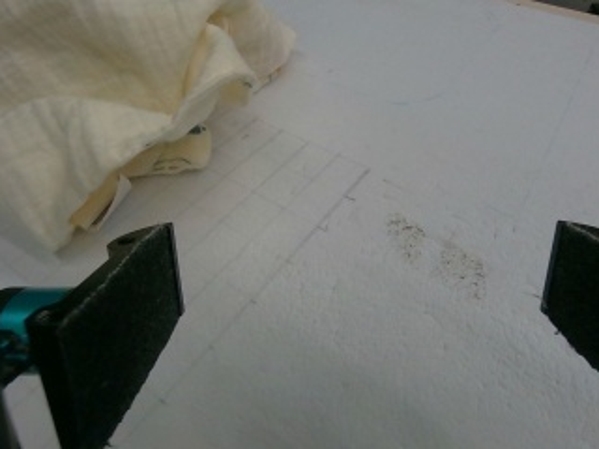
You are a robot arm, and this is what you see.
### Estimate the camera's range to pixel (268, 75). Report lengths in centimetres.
27.0 centimetres.

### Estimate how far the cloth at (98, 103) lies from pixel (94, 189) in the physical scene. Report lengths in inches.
1.5 inches.

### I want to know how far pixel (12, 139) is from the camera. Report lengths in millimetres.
183 millimetres.

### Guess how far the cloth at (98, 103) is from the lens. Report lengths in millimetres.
180 millimetres.

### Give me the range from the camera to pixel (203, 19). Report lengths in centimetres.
18.5 centimetres.

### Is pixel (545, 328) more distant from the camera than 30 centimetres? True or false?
False.

